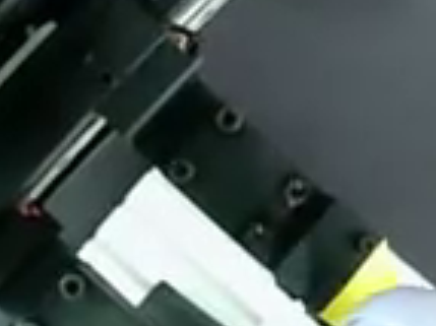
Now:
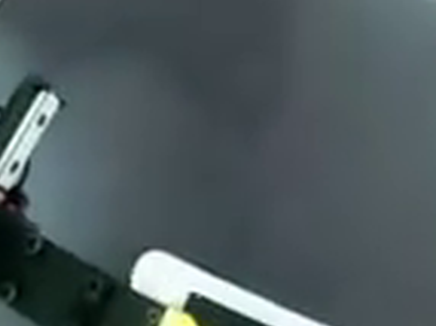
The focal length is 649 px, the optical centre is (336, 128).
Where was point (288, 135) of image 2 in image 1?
[382, 26]
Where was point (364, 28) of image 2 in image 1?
out of view
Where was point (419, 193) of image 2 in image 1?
out of view
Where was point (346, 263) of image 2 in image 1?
[404, 172]
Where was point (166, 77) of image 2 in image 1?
out of view
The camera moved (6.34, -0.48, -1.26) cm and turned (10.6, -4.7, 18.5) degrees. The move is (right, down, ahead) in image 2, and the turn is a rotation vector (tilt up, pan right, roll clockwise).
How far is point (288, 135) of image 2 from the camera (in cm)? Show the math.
Same point in image 1: (382, 26)
Lens distortion: small
Corrected for the turn = (382, 26) rotated by (-10.6, 4.7, -18.5) degrees = (419, 127)
Shift in x = 419 - 288 = 131 px
Pixels from centre = 419 - 336 = 83 px
Depth = (focal length * move right - pixels from centre * move ahead) / shift = (649 * 6.34 - 83 * (-1.26)) / 131 = (4114.66 - (-104.58)) / 131 = 4219.24 / 131 = 32.2 cm
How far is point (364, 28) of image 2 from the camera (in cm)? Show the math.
Same point in image 1: out of view, so can't triangulate
Depth ~ 34.3 cm
